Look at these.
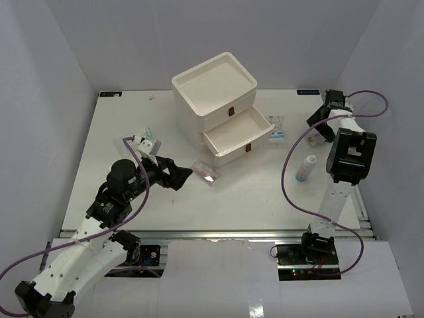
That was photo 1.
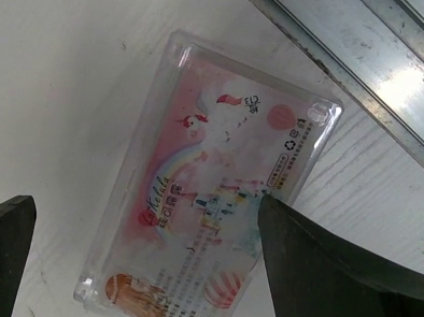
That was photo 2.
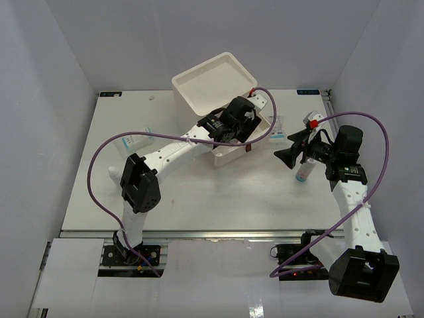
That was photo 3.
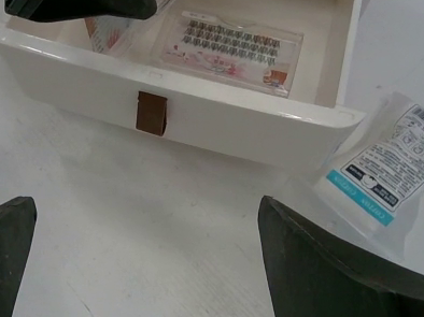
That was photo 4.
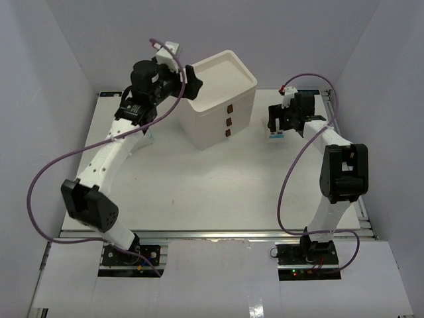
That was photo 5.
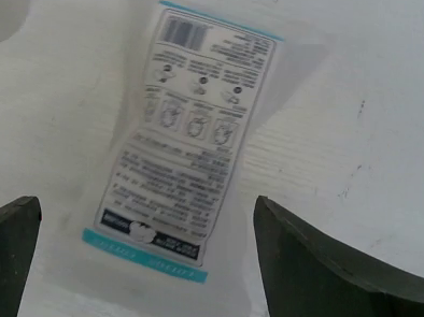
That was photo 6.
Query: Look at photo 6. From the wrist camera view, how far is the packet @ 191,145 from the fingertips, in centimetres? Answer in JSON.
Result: {"answer_cm": 4.3}
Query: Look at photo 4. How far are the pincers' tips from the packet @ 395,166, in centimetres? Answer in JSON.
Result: {"answer_cm": 27.6}
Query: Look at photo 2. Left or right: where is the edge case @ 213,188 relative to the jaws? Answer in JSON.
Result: {"answer": "right"}
